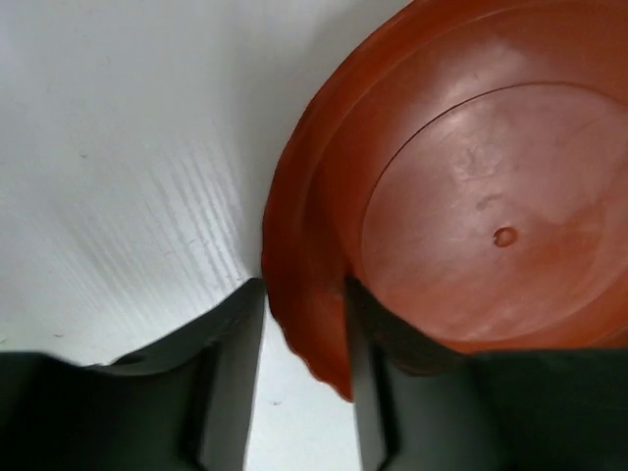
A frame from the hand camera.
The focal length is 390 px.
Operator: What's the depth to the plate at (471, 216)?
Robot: 5.1 inches.
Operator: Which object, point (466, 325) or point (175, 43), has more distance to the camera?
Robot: Point (466, 325).
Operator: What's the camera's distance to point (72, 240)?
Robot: 5.3 inches.
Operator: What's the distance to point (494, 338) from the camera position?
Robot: 6.2 inches.
